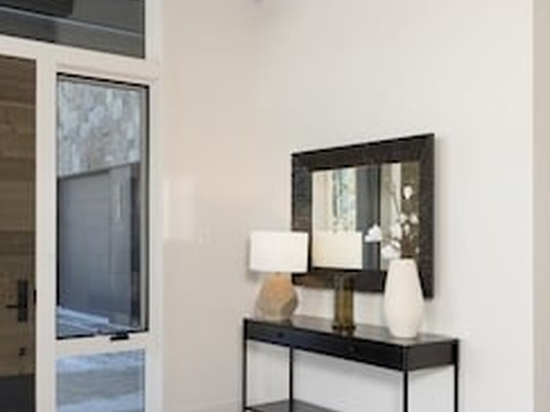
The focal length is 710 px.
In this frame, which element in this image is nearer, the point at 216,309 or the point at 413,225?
the point at 413,225

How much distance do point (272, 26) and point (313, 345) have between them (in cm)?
236

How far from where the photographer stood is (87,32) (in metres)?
4.36

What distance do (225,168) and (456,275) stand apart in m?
1.83

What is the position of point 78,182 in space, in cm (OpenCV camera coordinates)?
(-124, -15, 432)

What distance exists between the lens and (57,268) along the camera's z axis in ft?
13.7

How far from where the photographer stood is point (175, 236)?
4.71m

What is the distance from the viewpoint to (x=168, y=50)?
4688 mm

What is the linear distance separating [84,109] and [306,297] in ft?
6.43

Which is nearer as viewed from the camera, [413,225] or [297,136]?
[413,225]

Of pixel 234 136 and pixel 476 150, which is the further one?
pixel 234 136

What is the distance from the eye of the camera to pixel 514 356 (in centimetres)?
365

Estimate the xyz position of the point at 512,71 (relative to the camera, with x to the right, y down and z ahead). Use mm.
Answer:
(1159, -667, 3658)

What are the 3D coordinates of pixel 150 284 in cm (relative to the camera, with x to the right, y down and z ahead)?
(-84, 52, 462)

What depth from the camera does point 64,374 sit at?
4.23 meters

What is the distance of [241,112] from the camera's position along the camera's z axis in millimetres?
5141

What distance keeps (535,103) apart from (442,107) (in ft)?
1.77

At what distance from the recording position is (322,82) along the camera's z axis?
15.6 feet

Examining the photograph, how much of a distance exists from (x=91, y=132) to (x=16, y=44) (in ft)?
2.32

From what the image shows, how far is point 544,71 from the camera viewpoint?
12.0 feet

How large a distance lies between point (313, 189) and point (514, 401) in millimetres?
1812
